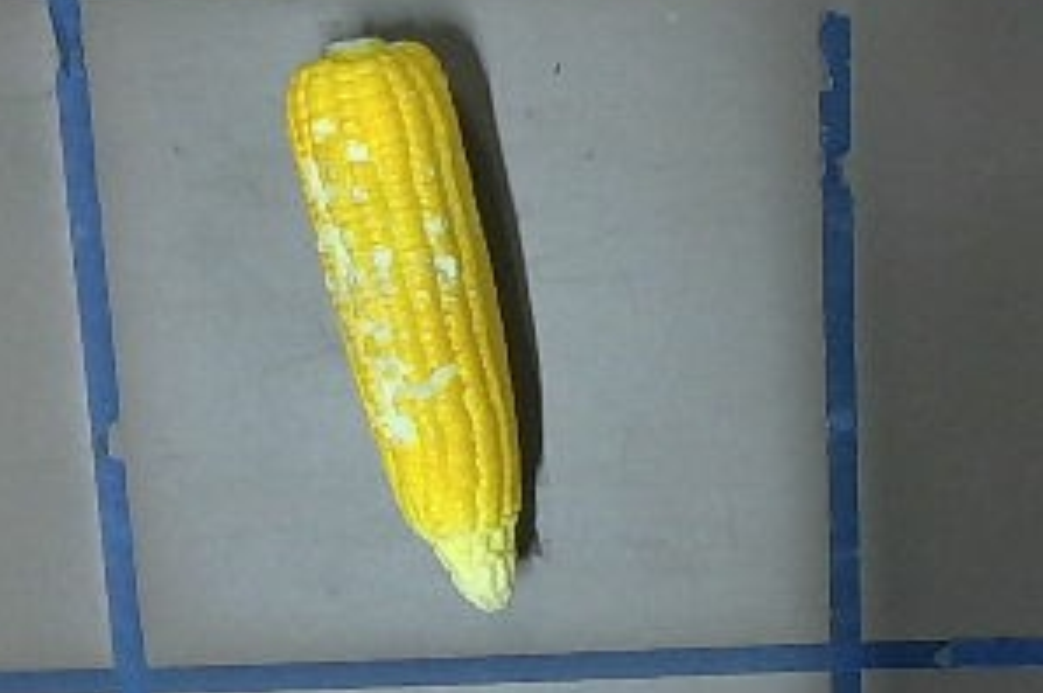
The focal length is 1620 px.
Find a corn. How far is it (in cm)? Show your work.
Pixel: (372, 106)
Opposite edges: (352, 44), (489, 609)
Span in the image = √((489 - 352)² + (609 - 44)²) = 581 px
True span ≈ 18.1 cm
Distance from the camera = focal length · true span / span in the image = 1620 · 18.1 / 581 = 50.5 cm
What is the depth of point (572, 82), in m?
0.508
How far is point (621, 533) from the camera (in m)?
0.535
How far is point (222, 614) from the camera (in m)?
0.540
